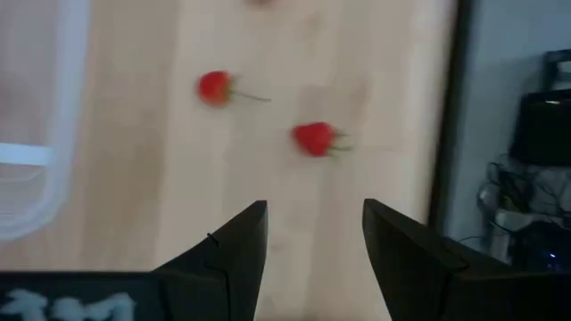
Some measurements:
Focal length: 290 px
**Question:** Tool tip moves 91 millimeters along its heading. Still short of the little strawberry at (316,135) afterwards?
**Answer:** yes

**Question:** hmm, the little strawberry at (316,135)... left of my hand or right?
**Answer:** right

